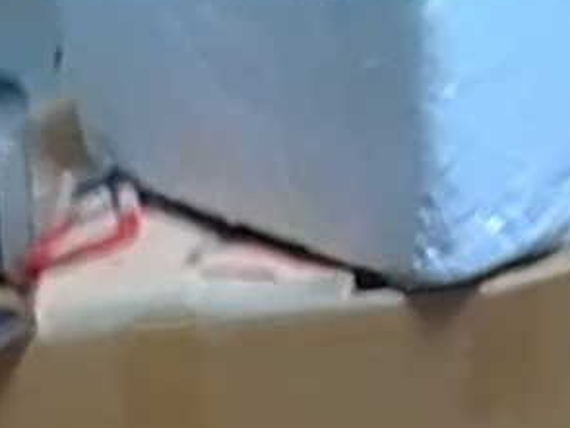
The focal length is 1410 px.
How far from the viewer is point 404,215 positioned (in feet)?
2.514

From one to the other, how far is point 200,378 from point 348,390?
8.4cm

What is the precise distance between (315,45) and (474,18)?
8.8 cm

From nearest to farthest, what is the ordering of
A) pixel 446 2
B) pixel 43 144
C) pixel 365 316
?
pixel 446 2, pixel 365 316, pixel 43 144

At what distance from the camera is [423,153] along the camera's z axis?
0.737 meters

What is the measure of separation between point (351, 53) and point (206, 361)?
0.195 meters

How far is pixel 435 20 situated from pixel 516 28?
0.065m

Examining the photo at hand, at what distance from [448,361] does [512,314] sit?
0.045 m

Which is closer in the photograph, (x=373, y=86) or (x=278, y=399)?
(x=373, y=86)

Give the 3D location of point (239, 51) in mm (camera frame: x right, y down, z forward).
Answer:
(-26, -93, 801)

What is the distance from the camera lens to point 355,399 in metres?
0.812

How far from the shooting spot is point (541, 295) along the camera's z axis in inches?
31.24

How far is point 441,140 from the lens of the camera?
29.11 inches

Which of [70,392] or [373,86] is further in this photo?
[70,392]

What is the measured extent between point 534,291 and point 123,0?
30.4 centimetres

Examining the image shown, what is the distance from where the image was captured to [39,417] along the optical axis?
823 millimetres

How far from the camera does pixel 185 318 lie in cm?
78.7

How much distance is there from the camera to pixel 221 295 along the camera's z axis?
0.793m

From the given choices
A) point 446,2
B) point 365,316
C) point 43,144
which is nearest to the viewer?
point 446,2

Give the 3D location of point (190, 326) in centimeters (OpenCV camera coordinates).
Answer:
(-5.3, 6.3, 78.9)

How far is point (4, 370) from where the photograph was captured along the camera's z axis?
31.63 inches

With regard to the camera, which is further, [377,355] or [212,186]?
[212,186]

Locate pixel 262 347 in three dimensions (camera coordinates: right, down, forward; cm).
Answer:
(-1.3, 7.5, 79.4)
